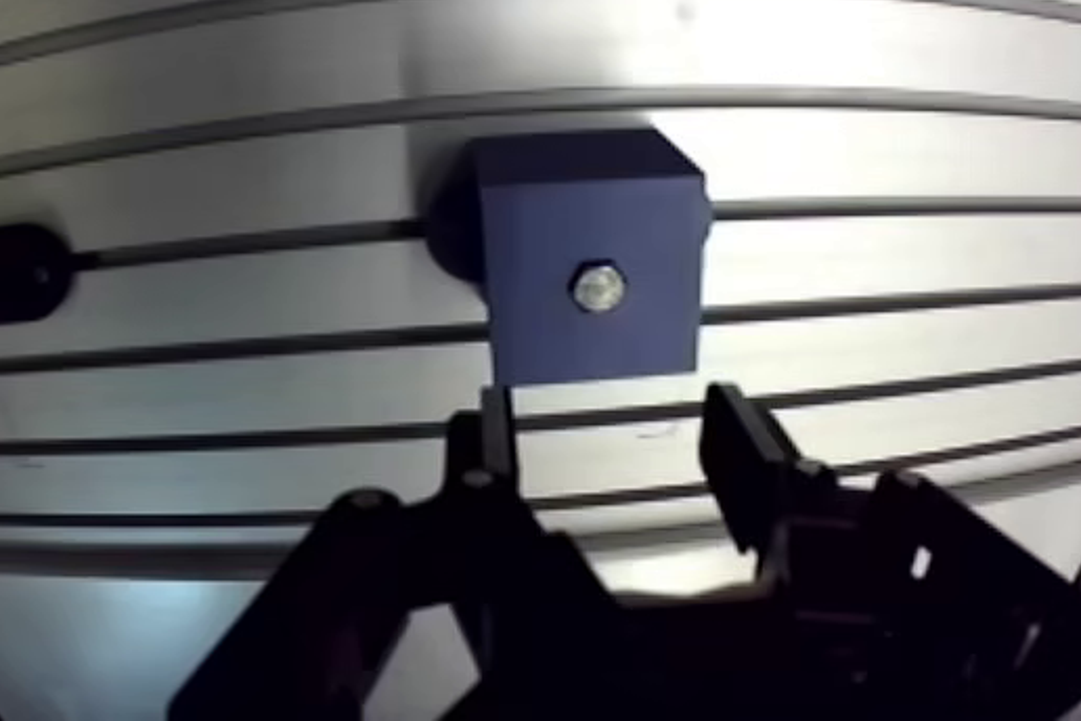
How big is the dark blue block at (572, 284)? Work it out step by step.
Real size ~ 9.3 cm
Opposite edges: (561, 133), (580, 379)
Size in pixels = sqrt((580 - 561)**2 + (379 - 133)**2) = 247 px
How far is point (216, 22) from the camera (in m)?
0.290
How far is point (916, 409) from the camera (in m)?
0.381
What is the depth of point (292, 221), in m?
0.329
